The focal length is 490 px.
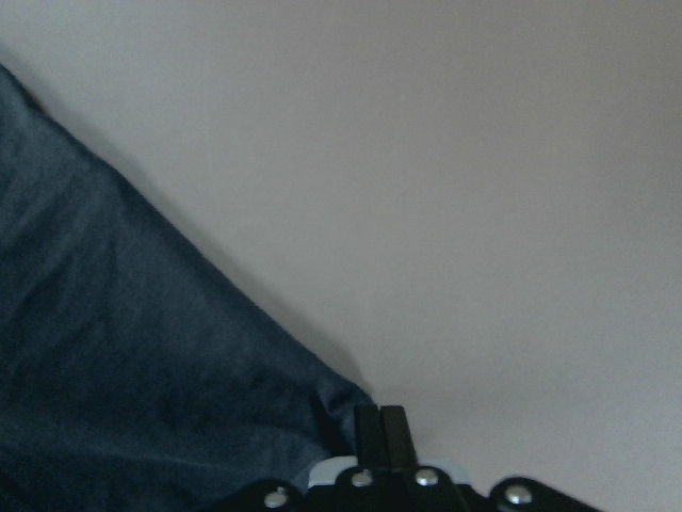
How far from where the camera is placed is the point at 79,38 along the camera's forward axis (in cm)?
21.0

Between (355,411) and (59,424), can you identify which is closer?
(355,411)

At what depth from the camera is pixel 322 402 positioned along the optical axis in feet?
0.622

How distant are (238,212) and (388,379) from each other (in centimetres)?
9.0

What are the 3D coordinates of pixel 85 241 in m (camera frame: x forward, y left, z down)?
(0.203, 0.106, -0.005)

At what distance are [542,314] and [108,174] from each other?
18.4cm

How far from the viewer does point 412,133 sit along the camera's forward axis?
0.196 meters

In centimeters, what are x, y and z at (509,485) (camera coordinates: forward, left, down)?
(10.6, -3.6, 5.0)

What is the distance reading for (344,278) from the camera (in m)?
0.197

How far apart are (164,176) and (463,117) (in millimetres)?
124

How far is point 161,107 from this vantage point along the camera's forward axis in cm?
20.6

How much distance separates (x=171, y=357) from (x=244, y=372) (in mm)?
31

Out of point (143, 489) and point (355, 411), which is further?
point (143, 489)

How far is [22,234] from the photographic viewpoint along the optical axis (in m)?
0.203

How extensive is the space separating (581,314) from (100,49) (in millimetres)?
223

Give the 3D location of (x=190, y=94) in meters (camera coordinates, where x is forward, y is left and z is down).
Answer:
(0.204, 0.063, -0.066)

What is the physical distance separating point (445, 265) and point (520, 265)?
0.028m

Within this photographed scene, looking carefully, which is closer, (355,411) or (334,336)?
(355,411)

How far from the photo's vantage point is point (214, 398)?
196 millimetres

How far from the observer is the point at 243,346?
7.63 inches

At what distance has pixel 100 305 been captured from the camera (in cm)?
20.2
